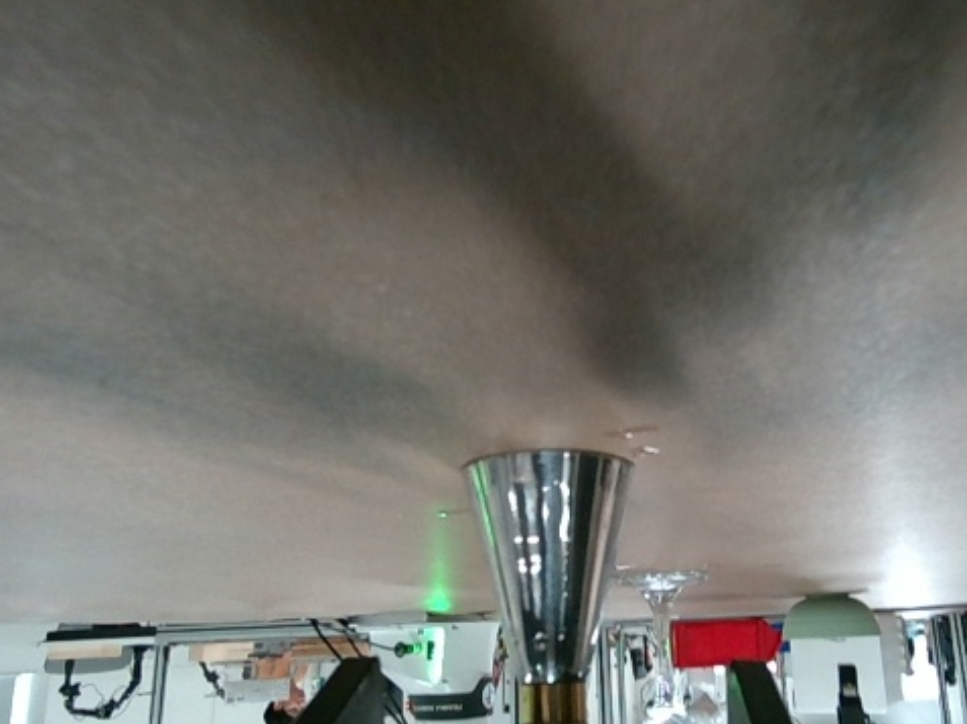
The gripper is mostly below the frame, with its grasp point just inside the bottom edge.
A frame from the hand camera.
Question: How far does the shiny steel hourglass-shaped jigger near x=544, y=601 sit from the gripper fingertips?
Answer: 2.5 centimetres

